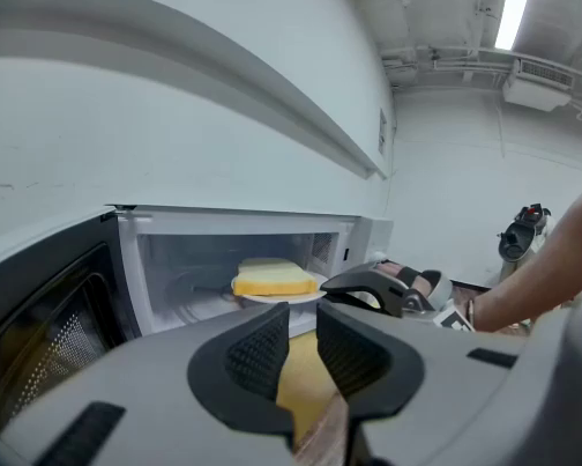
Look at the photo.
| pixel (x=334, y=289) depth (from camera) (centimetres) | 22.5 |
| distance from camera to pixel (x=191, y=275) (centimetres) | 40.4 |
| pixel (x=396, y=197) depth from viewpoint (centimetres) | 251.0 |
